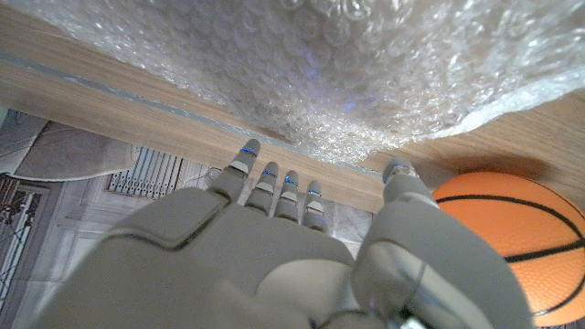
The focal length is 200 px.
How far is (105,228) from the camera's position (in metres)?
0.412

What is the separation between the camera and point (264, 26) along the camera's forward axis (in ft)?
0.316

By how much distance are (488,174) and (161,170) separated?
537 mm

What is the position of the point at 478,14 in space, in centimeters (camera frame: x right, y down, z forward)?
(6.6, -5.3, 7.3)

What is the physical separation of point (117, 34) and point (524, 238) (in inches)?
11.27

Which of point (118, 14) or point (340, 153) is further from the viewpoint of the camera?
point (340, 153)

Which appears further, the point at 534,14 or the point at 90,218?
the point at 90,218

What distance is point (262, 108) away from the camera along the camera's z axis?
0.532ft

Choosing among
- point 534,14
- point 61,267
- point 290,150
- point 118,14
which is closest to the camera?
point 534,14

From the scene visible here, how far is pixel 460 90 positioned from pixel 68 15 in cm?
22.5

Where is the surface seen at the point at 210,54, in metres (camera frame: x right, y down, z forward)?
(-0.051, -0.065, 0.122)

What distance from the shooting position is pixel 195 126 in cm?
24.8

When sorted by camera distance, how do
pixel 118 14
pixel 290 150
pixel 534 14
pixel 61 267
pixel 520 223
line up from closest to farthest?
pixel 534 14, pixel 118 14, pixel 520 223, pixel 290 150, pixel 61 267

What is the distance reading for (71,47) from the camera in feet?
0.509

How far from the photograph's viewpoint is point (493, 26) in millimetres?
76

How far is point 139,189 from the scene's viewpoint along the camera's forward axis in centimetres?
43.5

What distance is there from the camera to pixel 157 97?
0.199 m

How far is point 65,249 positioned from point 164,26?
20.25 inches

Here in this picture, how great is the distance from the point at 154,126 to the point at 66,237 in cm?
32.7

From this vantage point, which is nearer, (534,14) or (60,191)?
(534,14)

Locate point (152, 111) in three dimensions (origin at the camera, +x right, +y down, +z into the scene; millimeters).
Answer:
(-167, -65, 236)

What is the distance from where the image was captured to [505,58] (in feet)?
0.282

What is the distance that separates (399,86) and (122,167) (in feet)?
1.762
